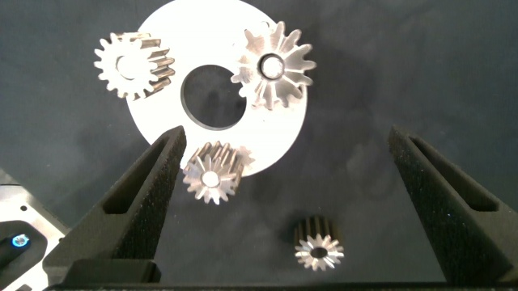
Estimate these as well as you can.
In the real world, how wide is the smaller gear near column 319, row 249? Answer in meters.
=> The true width of the smaller gear near column 319, row 249 is 0.037 m.
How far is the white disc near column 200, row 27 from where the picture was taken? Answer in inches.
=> Seen from the camera, the white disc near column 200, row 27 lies at a depth of 6.9 in.
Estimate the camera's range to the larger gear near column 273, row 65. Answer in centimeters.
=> From the viewpoint of this photo, the larger gear near column 273, row 65 is 15.2 cm away.
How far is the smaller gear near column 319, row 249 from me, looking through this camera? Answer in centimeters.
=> From where the picture was taken, the smaller gear near column 319, row 249 is about 22.7 cm away.
